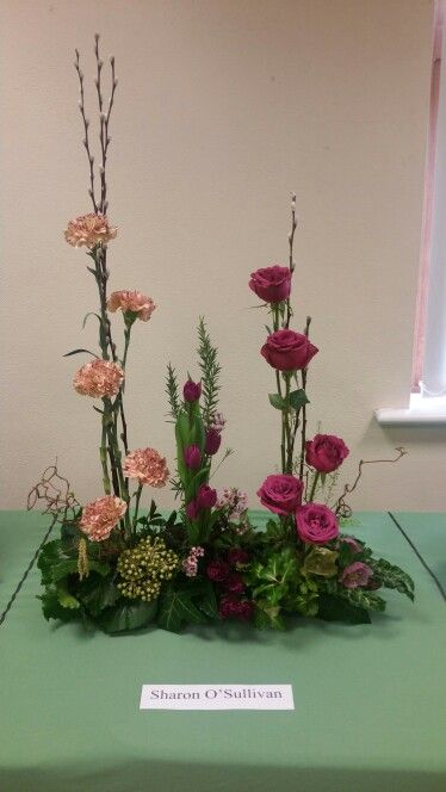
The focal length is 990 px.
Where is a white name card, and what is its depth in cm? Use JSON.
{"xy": [216, 697], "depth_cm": 112.4}
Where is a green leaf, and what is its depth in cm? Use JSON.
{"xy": [127, 616], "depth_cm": 124.0}
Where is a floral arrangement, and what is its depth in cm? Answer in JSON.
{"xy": [205, 523], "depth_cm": 128.6}
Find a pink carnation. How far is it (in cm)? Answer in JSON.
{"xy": [90, 230], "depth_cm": 117.2}
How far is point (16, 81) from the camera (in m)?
1.71
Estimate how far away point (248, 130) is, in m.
1.73
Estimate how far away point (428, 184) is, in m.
1.78
